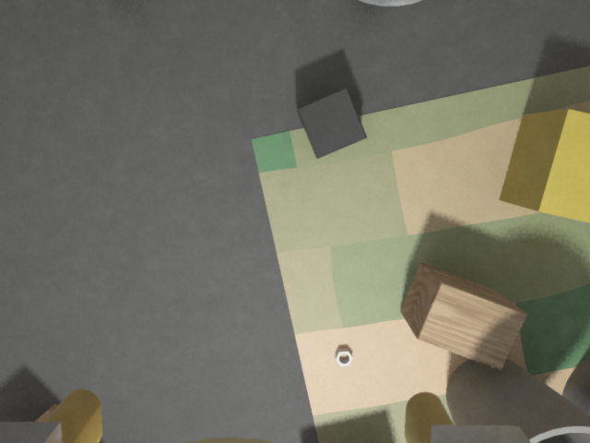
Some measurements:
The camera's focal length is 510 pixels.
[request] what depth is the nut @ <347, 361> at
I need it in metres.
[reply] 0.328
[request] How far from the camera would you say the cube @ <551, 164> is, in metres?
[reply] 0.259
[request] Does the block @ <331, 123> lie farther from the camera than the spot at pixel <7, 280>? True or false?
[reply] false
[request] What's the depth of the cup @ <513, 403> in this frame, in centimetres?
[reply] 25.7
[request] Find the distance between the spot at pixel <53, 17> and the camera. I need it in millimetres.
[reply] 300
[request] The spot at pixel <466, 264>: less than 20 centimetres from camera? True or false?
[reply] false
